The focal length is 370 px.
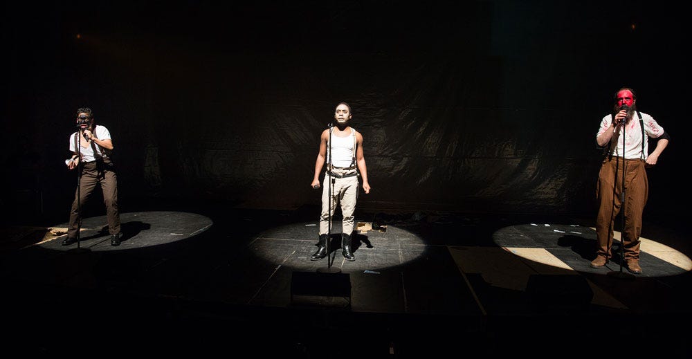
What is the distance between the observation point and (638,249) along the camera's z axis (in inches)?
171

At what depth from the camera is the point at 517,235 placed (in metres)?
6.06

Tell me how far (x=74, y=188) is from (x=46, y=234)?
4.19m

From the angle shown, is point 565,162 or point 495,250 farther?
point 565,162

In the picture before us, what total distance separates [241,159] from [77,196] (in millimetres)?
4064

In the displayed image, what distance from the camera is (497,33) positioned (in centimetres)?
780

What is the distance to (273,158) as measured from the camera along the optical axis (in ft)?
27.9

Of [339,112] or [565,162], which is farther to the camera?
[565,162]

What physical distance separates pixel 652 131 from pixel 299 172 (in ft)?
20.5

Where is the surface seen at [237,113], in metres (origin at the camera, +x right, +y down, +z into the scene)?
(-2.51, -1.53, 8.56)

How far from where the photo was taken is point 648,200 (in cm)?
794

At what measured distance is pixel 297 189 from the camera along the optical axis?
8477 mm

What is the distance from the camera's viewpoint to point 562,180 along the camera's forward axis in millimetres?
7980

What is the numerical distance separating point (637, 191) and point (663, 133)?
0.74 meters

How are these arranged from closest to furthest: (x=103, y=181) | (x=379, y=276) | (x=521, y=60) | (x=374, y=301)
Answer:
(x=374, y=301) → (x=379, y=276) → (x=103, y=181) → (x=521, y=60)

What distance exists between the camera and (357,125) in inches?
323

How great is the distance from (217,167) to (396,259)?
5636mm

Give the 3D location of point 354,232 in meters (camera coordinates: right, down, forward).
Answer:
(0.14, 0.87, 6.07)

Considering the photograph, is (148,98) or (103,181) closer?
(103,181)

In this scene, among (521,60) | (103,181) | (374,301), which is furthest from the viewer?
(521,60)

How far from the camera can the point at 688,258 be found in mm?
4883

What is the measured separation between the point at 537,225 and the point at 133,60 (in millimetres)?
9502

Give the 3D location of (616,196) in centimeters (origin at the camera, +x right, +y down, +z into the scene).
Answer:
(316, 20, 430)
